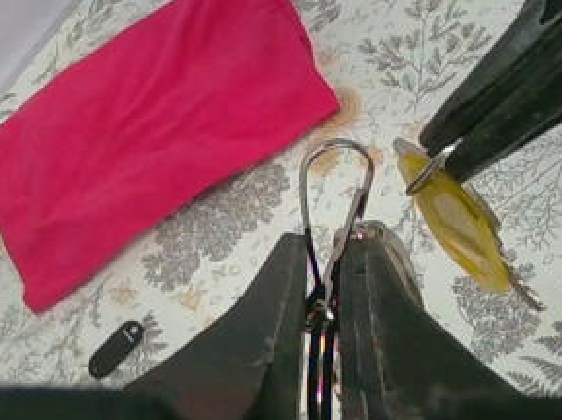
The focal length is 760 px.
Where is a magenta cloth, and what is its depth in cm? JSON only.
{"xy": [209, 86], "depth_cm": 61.7}
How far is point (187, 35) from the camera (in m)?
0.655
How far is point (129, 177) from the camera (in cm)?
58.7
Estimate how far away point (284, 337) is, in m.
0.093
